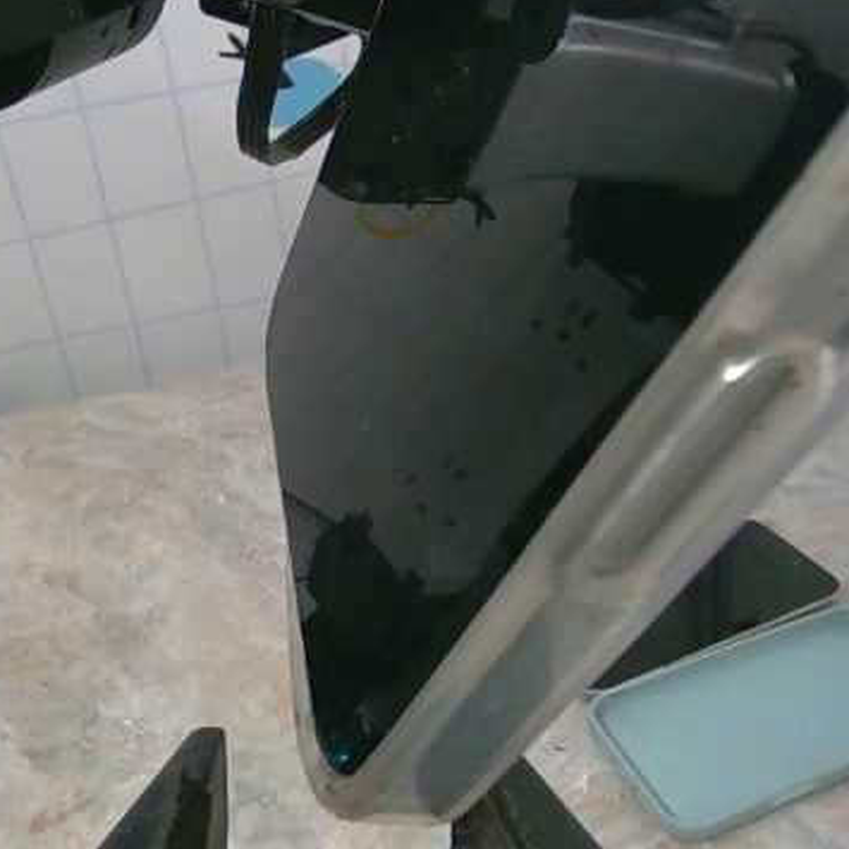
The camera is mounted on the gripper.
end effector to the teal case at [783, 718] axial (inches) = 9.4
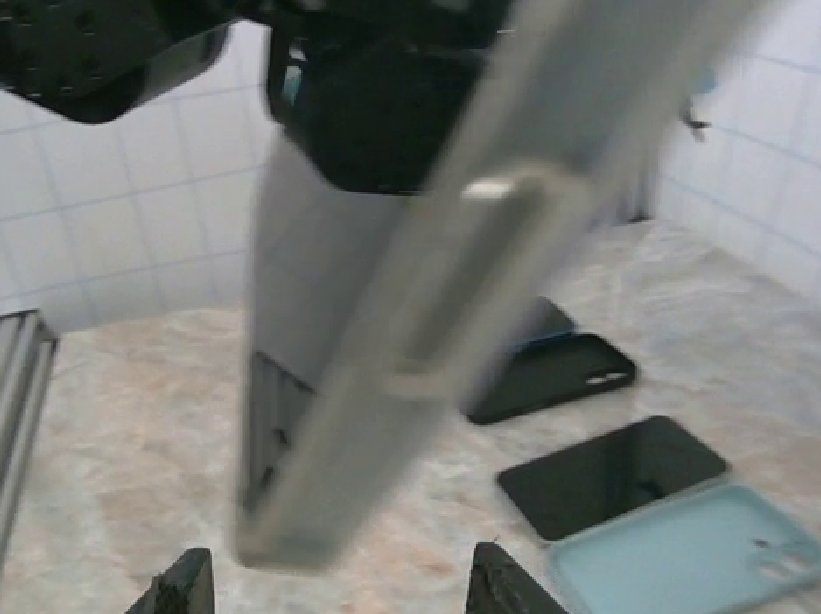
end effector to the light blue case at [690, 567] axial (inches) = 9.0
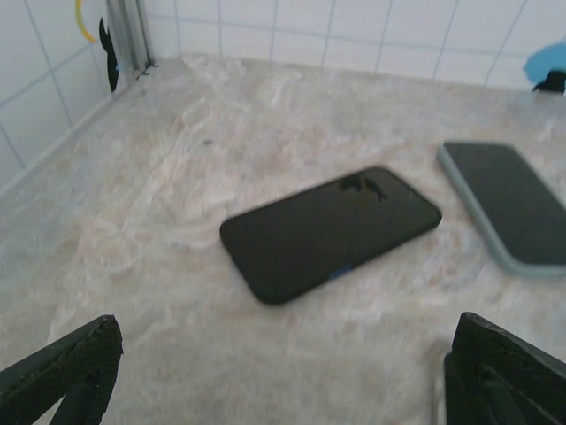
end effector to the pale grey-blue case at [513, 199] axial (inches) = 6.8
